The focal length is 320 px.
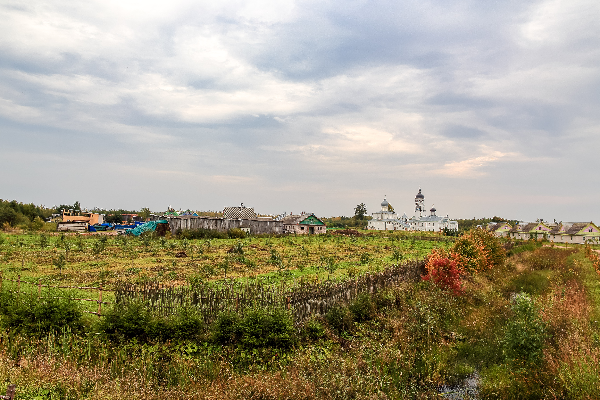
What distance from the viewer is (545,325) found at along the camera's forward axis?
8.54m

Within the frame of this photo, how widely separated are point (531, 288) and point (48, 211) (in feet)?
245

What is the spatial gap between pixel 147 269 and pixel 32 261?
20.2 feet

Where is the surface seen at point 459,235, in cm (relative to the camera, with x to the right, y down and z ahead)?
(1237, 277, 2522)

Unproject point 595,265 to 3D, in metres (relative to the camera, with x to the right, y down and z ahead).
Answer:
(15.09, 3.36, 16.62)

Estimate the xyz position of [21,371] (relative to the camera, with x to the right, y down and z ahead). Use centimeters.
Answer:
(-494, 304, 577)

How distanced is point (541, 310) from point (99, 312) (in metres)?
11.1

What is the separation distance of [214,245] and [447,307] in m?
20.9

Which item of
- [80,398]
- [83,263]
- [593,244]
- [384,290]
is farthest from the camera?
[593,244]

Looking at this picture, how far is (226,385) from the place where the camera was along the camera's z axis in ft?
20.2

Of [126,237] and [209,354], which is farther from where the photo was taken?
[126,237]

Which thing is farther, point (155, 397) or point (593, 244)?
point (593, 244)

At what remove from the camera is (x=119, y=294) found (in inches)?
343

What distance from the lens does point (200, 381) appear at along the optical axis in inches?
258

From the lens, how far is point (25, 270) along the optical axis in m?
14.4

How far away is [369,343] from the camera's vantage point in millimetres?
8422

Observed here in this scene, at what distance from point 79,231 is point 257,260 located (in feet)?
110

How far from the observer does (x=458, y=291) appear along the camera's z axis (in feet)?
44.2

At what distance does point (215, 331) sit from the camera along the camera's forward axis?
25.2 feet

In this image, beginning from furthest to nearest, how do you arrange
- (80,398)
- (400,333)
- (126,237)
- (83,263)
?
1. (126,237)
2. (83,263)
3. (400,333)
4. (80,398)

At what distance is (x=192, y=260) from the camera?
19.4 meters

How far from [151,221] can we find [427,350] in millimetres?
35261

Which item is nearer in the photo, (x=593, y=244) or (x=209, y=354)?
(x=209, y=354)
